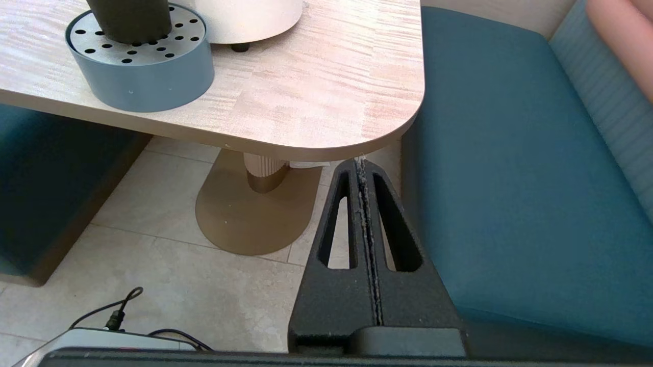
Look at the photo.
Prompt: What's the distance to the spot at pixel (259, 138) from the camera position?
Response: About 0.29m.

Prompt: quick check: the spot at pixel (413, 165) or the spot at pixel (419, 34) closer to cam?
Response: The spot at pixel (419, 34).

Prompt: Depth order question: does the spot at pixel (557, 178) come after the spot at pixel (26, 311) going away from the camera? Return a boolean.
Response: False

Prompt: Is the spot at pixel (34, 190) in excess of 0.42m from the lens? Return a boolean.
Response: True

